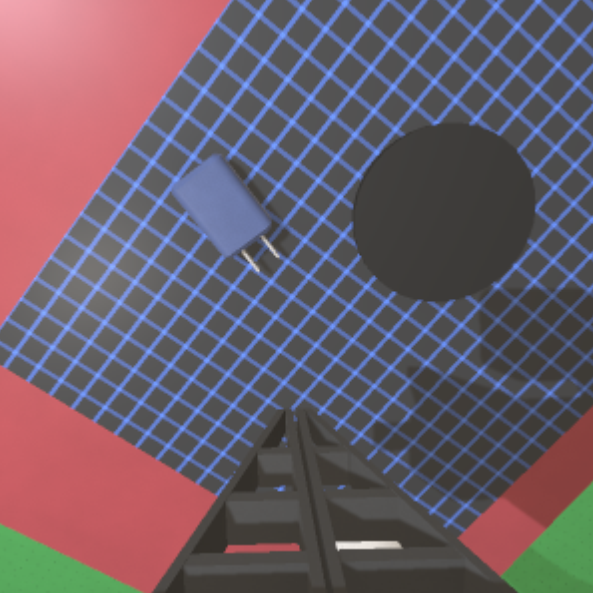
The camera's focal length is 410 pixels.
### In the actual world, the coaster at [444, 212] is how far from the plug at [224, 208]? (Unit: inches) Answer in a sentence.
The straight-line distance between the coaster at [444, 212] and the plug at [224, 208] is 4.7 in.

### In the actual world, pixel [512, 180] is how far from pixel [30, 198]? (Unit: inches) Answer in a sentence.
The straight-line distance between pixel [512, 180] and pixel [30, 198] is 10.1 in.

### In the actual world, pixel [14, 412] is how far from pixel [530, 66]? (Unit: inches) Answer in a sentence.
The straight-line distance between pixel [14, 412] and pixel [530, 66] is 13.6 in.

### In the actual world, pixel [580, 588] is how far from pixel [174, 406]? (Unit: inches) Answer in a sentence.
The straight-line distance between pixel [580, 588] and pixel [174, 406] is 80.6 in.

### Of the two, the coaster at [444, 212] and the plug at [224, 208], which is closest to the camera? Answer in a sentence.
The nearer to the camera, of the coaster at [444, 212] and the plug at [224, 208], is the plug.

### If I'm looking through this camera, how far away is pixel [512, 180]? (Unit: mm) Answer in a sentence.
Along the camera's viewing axis, pixel [512, 180] is 223 mm out.

